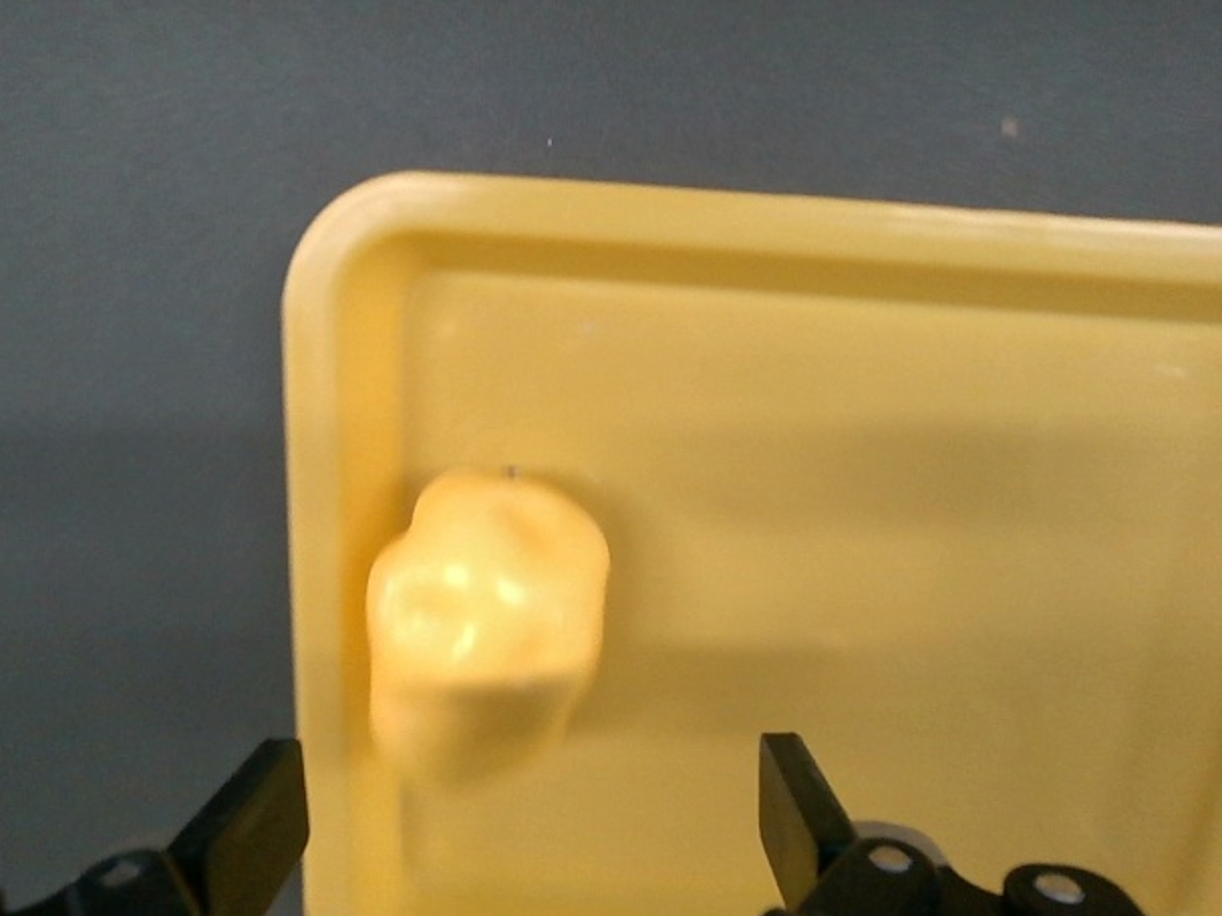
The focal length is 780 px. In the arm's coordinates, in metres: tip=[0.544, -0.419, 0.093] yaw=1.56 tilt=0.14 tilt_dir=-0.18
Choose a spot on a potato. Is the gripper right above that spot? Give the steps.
Potato: pixel (488, 617)
Spot straight below the gripper: (550, 679)
Offset right in the image ≈ -0.014 m
Offset up in the image ≈ 0.022 m
Image right, in the arm's axes = (cos(yaw), sin(yaw)) = (cos(1.56), sin(1.56)) = (0.011, 1.000)
Image up, in the arm's axes = (-sin(yaw), cos(yaw)) = (-1.000, 0.011)
Move = offset right × image right + offset up × image up = -0.014 × (0.011, 1.000) + 0.022 × (-1.000, 0.011) = (-0.022, -0.014) m
New position = tip + move = (0.544, -0.419) + (-0.022, -0.014) = (0.522, -0.433) m
Length of the move = √((-0.022)² + (-0.014)²) = 0.026 m
Lined up (within 0.02 m)? 0.026 ≥ 0.02, so no
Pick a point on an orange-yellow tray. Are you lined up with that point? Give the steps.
Orange-yellow tray: pixel (840, 401)
Spot straight below the gripper: (550, 679)
Offset right in the image ≈ 0.086 m
Offset up in the image ≈ 0.070 m
Image right, in the arm's axes = (cos(yaw), sin(yaw)) = (cos(1.56), sin(1.56)) = (0.011, 1.000)
Image up, in the arm's axes = (-sin(yaw), cos(yaw)) = (-1.000, 0.011)
Move = offset right × image right + offset up × image up = 0.086 × (0.011, 1.000) + 0.070 × (-1.000, 0.011) = (-0.069, 0.087) m
New position = tip + move = (0.544, -0.419) + (-0.069, 0.087) = (0.475, -0.332) m
Length of the move = √((-0.069)² + 0.087²) = 0.111 m
Lined up (within 0.02 m)? 0.111 ≥ 0.02, so no
